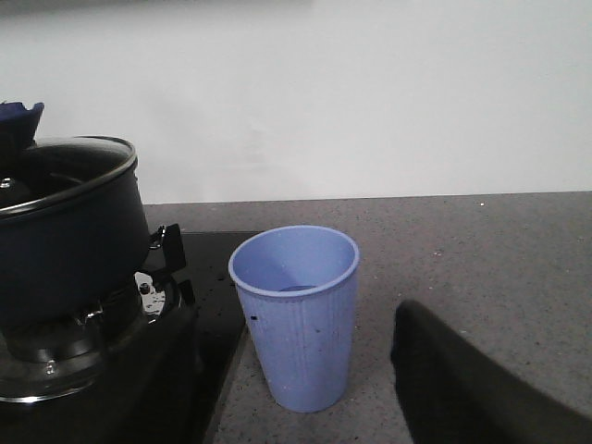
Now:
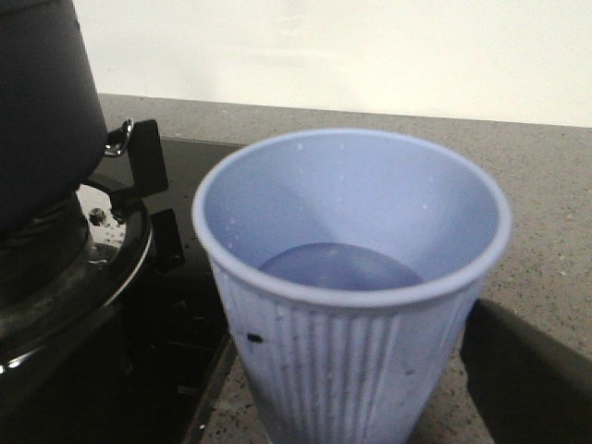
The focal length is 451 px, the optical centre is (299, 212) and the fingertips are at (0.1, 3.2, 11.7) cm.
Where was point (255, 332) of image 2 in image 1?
[254, 315]
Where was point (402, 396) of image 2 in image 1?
[319, 345]
